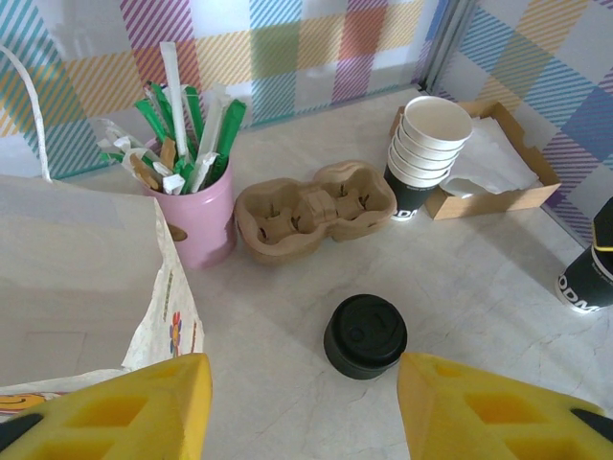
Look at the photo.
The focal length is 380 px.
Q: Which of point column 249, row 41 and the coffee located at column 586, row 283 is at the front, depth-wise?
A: The coffee located at column 586, row 283.
